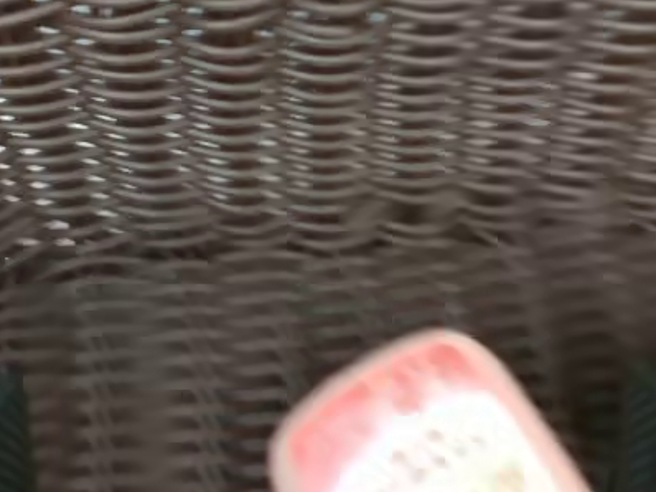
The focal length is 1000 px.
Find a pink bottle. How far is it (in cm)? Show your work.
Position in the image: (421, 449)
Endpoints: (274, 439), (554, 439)
Apparent size = 554 - 274 = 280 px
Real size ≈ 5.5 cm
Distance from the camera = focal length * real size / apparent size = 1000 * 5.5 / 280 = 19.6 cm
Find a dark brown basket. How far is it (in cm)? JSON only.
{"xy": [157, 156], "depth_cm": 22.7}
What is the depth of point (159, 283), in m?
0.247
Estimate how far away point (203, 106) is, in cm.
21.5
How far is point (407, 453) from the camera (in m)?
0.191
